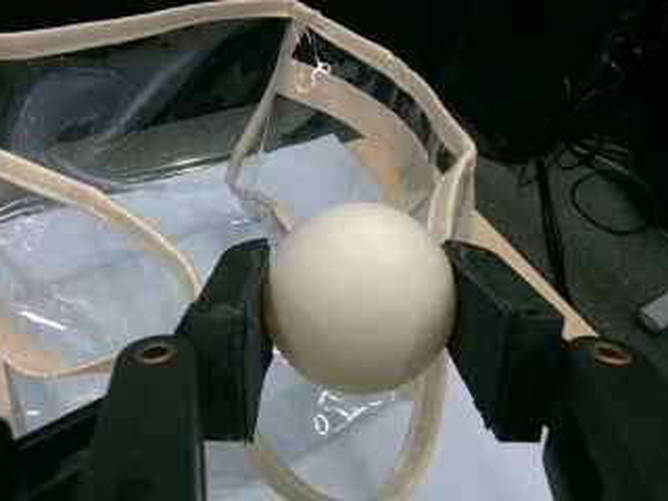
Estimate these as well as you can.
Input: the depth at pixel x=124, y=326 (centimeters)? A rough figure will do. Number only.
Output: 33
